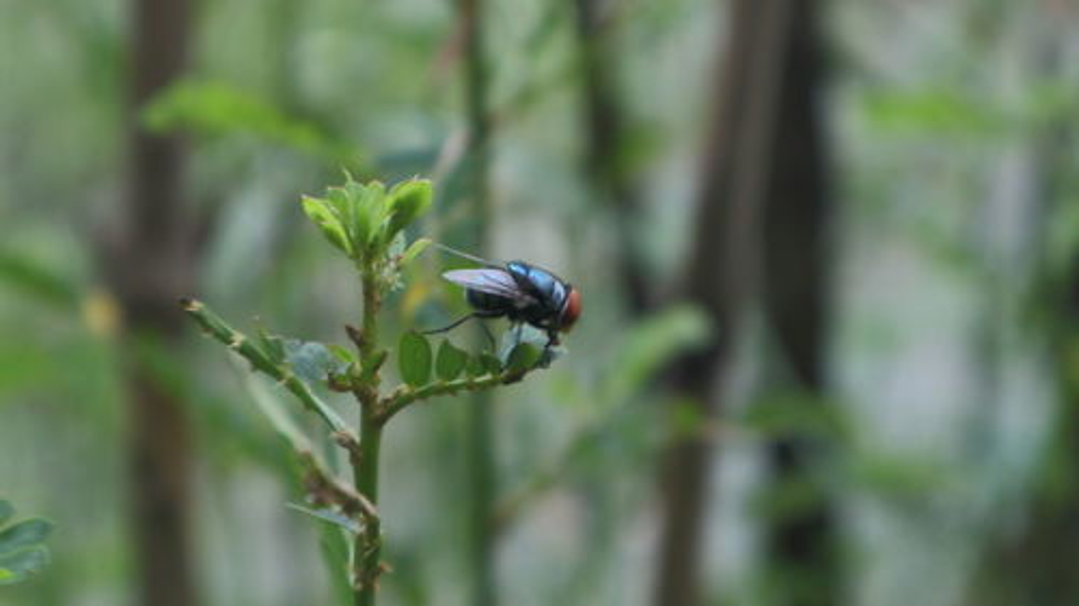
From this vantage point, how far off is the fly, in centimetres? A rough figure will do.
about 18 centimeters
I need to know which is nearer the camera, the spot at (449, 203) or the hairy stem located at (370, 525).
the hairy stem located at (370, 525)
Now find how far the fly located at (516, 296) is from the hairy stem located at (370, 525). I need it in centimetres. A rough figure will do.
about 3 centimeters
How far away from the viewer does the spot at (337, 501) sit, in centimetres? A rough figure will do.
about 16 centimeters
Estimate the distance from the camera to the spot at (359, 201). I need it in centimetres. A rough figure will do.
about 16 centimeters
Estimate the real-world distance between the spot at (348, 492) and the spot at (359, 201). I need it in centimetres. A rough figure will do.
about 2 centimeters
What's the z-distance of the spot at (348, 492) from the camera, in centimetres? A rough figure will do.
about 16 centimeters
